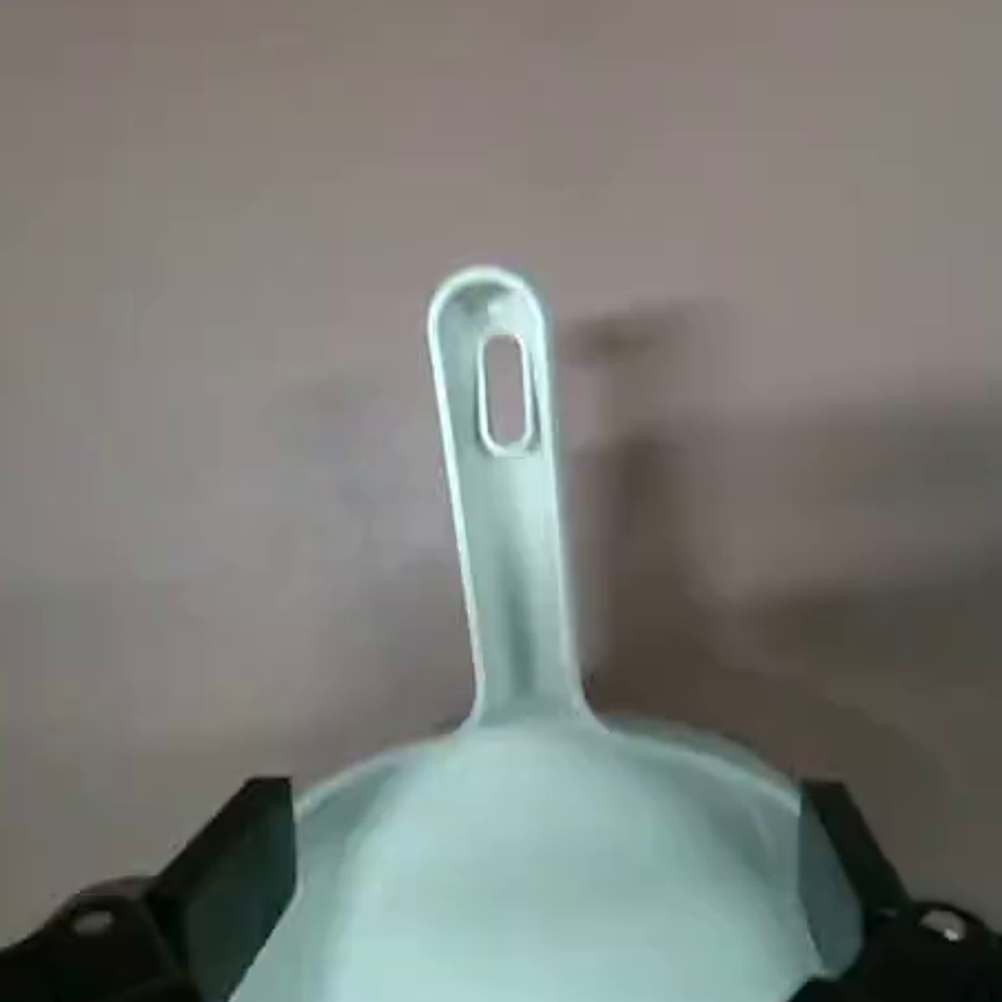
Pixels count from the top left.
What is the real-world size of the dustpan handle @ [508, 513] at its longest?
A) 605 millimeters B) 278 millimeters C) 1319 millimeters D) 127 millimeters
D
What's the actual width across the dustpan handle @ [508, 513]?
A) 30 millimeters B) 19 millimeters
A
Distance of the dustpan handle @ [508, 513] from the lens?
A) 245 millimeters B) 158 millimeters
A
